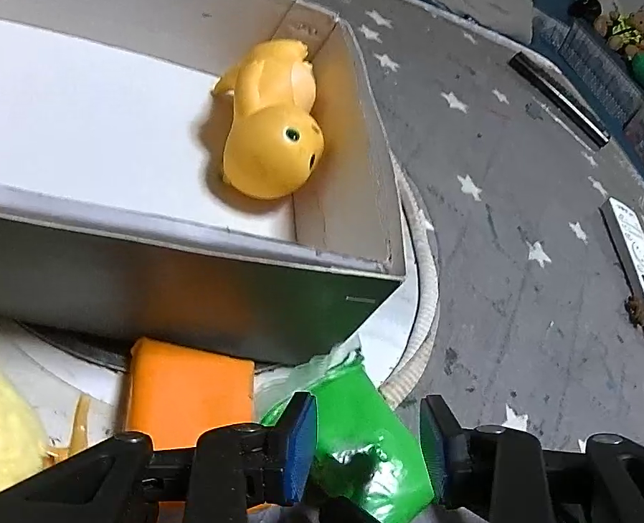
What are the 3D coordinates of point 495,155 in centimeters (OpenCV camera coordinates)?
(14.5, -9.0, 42.7)

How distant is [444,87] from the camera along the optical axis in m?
0.465

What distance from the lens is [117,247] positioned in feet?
0.471

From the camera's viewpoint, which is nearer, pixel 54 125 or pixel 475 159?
pixel 54 125

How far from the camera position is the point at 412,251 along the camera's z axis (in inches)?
12.13

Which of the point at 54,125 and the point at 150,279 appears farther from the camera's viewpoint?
the point at 54,125

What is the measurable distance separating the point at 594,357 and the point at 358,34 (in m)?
0.334

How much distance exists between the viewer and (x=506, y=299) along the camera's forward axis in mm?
316

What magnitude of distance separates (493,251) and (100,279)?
25.9cm

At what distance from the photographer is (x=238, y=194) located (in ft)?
0.856

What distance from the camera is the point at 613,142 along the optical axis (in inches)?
25.51

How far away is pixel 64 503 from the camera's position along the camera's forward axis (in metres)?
0.072

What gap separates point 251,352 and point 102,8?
0.700ft

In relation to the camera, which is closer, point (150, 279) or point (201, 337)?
point (150, 279)

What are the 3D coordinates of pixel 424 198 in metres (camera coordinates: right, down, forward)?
(0.066, -0.041, 0.340)

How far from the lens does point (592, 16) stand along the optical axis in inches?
79.34

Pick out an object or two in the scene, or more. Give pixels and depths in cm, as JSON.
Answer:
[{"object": "yellow toy duck", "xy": [271, 132], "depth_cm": 23.4}, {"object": "white box", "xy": [94, 269], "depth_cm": 15.1}, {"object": "green bag", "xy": [366, 440], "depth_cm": 18.7}, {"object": "orange bag", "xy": [187, 394], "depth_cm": 17.1}]

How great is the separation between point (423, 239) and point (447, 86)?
0.221 m
